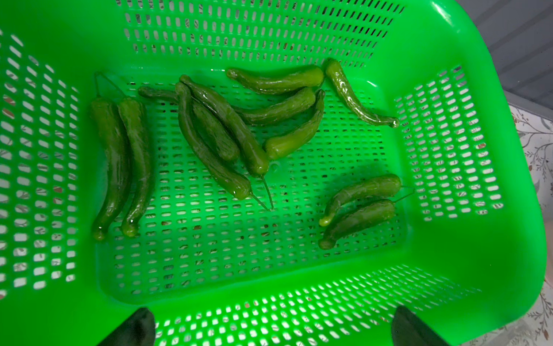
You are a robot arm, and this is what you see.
The green basket at <470, 37> vs pixel <358, 312>, which is nearer the lens? Pixel <358, 312>.
How far is the green basket at <470, 37> to pixel <353, 191>? About 16.8 centimetres.
For the log: distance between pixel <422, 54> and pixel <358, 312>? About 24.4 centimetres.
Find the distance between pixel <280, 251> and the camera. About 22.3 centimetres.
What distance separates pixel <353, 191> from the camera? About 24.3 centimetres.
